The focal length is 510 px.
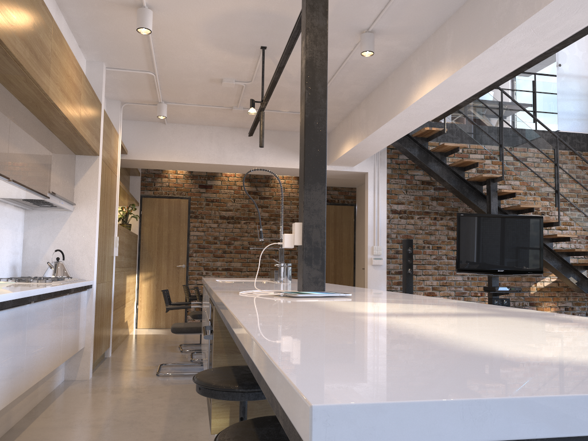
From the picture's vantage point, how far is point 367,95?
546 cm

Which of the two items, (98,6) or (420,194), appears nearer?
(98,6)

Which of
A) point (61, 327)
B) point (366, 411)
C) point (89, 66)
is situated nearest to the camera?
point (366, 411)

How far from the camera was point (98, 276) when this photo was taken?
4755 mm

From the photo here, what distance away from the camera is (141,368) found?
16.3 feet

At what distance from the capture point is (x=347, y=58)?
4496mm

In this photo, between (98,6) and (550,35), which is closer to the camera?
(550,35)

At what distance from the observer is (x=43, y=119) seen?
11.4 feet

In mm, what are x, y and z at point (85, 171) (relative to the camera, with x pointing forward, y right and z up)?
(4587, -1880, 513)

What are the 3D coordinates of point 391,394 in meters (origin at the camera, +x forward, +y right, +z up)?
(0.43, 0.08, -0.14)

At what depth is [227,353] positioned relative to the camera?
2237mm

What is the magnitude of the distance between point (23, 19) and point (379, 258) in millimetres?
5406

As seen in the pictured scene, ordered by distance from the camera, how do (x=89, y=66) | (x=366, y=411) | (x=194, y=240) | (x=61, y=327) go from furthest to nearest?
1. (x=194, y=240)
2. (x=89, y=66)
3. (x=61, y=327)
4. (x=366, y=411)

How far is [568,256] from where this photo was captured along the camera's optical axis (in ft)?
23.2

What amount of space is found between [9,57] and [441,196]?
238 inches

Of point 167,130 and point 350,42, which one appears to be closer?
point 350,42

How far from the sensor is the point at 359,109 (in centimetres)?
578

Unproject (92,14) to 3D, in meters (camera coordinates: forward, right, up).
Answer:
(3.79, -1.50, 1.59)

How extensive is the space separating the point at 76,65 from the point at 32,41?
39.5 inches

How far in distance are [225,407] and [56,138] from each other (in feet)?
8.95

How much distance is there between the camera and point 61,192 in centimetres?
413

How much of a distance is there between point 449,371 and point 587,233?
8.44 metres

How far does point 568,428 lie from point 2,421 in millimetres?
3331
